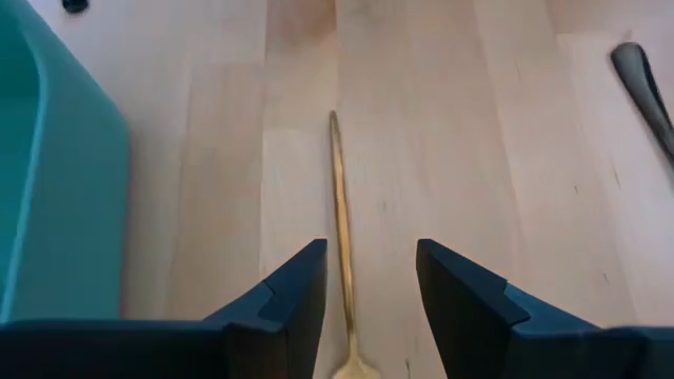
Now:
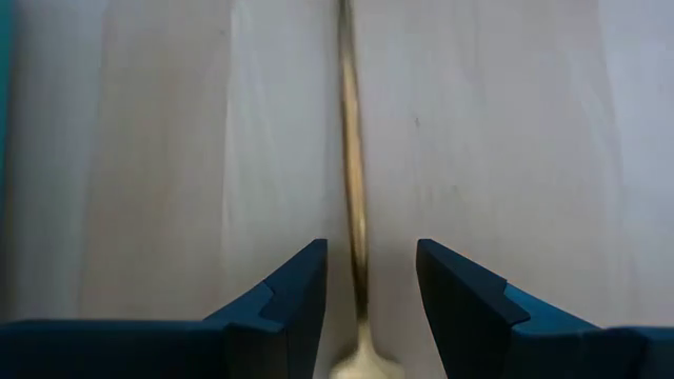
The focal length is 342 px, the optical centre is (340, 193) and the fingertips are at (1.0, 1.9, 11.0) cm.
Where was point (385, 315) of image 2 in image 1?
[369, 334]
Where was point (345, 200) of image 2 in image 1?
[338, 253]
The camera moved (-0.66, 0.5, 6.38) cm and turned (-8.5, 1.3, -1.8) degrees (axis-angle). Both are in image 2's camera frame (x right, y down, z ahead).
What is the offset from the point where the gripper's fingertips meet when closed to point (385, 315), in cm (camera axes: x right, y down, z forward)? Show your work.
Match in image 1: (369, 334)
Lens distortion: small
Corrected for the turn = (369, 334) rotated by (8.5, -1.3, 1.8) degrees = (357, 278)
Disparity in y = 278 - 315 = -37 px
Pixels from centre = 278 - 193 = 85 px
Depth = (focal length · move down - pixels from centre · move ahead) / disparity = (342 · 0.5 - 85 · 6.38) / (-37) = (171 - 542.3) / (-37) = -371.3 / (-37) = 10.0 cm
Right of the camera = (x - centre x) · depth / focal length = (385 - 340) · 10.0 / 342 = 1.3 cm
Down from the camera = (y - centre y) · depth / focal length = (315 - 193) · 10.0 / 342 = 3.6 cm
Offset = (right, down, depth) - fingertips = (1.3, 3.6, 10.0) - (1.0, 1.9, 11.0) = (0.3, 1.7, -1.0) cm
Between the fingers? maybe
